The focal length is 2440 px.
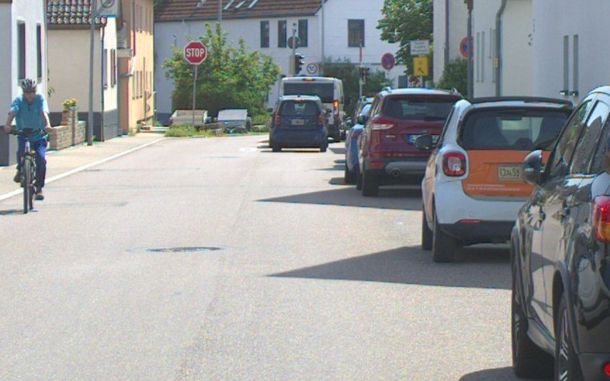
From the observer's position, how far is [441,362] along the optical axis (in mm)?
14095

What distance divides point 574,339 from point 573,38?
33.6 metres

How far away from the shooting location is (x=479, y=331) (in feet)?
52.9

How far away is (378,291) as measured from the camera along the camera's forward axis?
749 inches

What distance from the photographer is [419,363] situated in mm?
14090

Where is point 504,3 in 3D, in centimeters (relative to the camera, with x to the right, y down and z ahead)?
(472, -441, 5789)

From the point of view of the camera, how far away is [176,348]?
14.8m

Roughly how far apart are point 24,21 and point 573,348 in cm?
4263

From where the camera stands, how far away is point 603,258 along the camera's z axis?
395 inches

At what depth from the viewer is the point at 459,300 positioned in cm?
1859

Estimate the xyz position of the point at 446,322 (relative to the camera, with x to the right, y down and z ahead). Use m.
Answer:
(0.96, 0.89, 16.69)

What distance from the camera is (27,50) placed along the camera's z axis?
5325cm

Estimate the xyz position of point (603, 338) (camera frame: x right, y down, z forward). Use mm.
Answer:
(1230, 605, 10151)

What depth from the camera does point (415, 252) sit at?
78.8 ft
